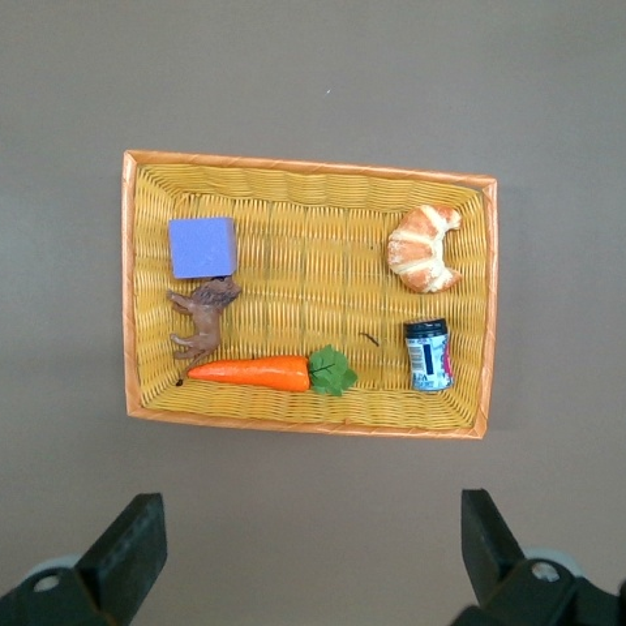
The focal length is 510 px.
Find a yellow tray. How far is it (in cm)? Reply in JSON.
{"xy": [137, 300], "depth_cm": 52.5}
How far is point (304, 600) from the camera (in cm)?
61.4
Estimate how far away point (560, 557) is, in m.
0.622
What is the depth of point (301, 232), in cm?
58.2
